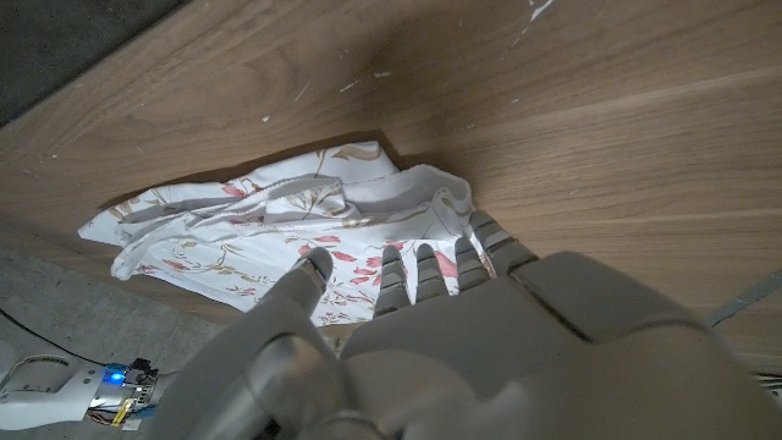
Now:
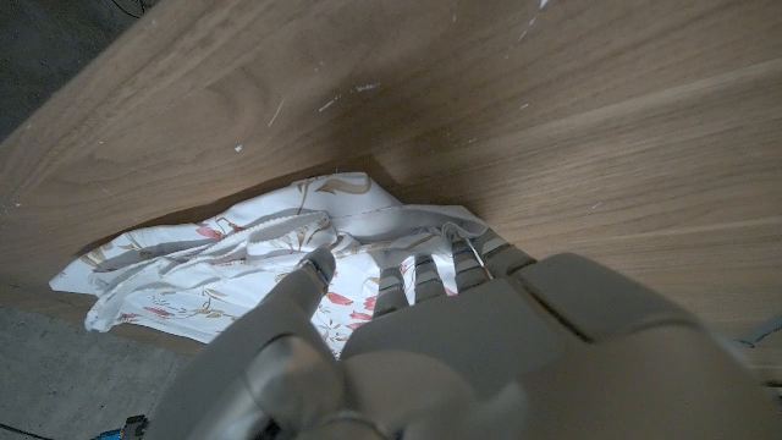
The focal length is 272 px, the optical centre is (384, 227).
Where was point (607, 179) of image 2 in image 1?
[583, 168]
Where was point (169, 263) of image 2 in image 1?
[194, 218]
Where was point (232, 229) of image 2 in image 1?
[254, 189]
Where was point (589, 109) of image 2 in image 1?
[569, 107]
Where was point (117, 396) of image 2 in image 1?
[125, 345]
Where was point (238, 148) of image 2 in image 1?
[266, 119]
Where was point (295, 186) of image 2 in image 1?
[314, 153]
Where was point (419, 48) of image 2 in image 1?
[430, 45]
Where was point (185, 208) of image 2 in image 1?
[211, 169]
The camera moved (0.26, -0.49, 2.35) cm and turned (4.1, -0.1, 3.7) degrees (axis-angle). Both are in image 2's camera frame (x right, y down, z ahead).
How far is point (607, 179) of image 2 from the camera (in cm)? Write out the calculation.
Same point in image 1: (583, 168)
Lens distortion: small
Without the rotation = (583, 168) rotated by (-4.1, 0.1, -3.7) degrees = (577, 176)
Disparity in x = 577 - 607 = -30 px
Pixels from centre = 577 - 384 = 193 px
Depth = (focal length * move right - pixels from centre * move ahead) / disparity = (272 * 0.26 - 193 * 2.35) / (-30) = (70.72 - 453.55) / (-30) = -382.83 / (-30) = 12.8 cm
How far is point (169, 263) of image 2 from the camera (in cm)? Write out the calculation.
Same point in image 1: (194, 218)
Lens distortion: small
Without the rotation = (194, 218) rotated by (-4.1, 0.1, -3.7) degrees = (195, 250)
Disparity in x = 195 - 169 = 26 px
Pixels from centre = 195 - 384 = -189 px
Depth = (focal length * move right - pixels from centre * move ahead) / disparity = (272 * 0.26 - (-189) * 2.35) / 26 = (70.72 - (-444.15)) / 26 = 514.87 / 26 = 19.8 cm
